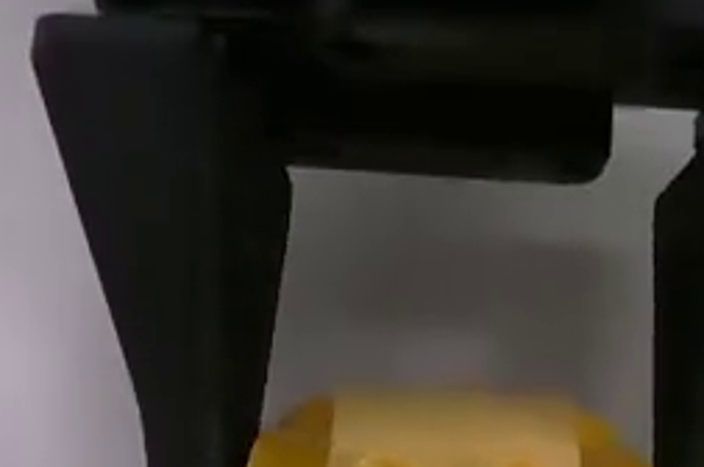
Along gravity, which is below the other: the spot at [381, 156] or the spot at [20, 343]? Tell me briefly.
It's the spot at [20, 343].
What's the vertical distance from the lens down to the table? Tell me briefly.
The camera is at 6.4 inches.
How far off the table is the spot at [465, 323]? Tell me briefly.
It's 0.0 inches up.
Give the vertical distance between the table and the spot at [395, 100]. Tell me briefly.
It's 1.9 inches up.
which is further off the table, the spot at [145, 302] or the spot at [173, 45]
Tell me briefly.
The spot at [173, 45] is higher.
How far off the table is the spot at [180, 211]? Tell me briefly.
It's 2.6 inches up.
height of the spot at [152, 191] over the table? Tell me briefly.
Its height is 2.7 inches.
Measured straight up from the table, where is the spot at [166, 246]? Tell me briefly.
It's 2.5 inches up.
